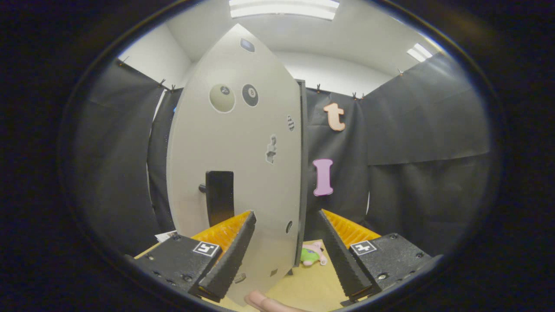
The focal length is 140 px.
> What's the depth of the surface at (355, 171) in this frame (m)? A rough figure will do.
0.99 m
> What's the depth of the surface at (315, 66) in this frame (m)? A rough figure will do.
1.23 m
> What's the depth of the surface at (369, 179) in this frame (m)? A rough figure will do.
0.98 m
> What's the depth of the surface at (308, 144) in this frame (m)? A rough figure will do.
1.00 m
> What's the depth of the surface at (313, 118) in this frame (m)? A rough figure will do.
1.03 m
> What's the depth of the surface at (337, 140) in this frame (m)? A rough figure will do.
1.01 m
